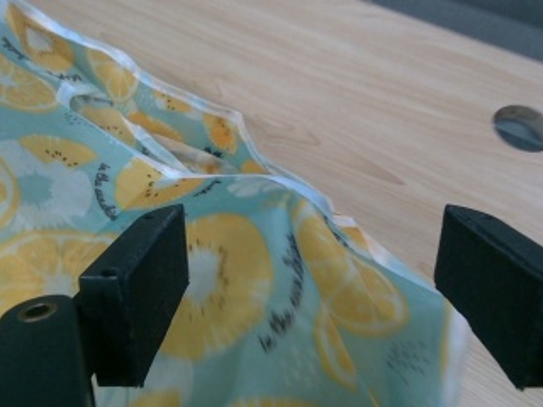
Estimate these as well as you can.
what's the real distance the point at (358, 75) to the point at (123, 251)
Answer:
Roughly 301 millimeters.
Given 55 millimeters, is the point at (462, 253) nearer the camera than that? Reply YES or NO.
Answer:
NO.
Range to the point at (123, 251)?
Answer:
Roughly 76 millimeters.
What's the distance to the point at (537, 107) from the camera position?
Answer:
Roughly 303 millimeters.
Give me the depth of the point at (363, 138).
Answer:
Roughly 293 millimeters.
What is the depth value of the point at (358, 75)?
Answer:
Roughly 327 millimeters.
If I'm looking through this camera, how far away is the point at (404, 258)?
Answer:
Roughly 243 millimeters.
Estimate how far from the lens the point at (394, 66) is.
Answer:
Roughly 331 millimeters.
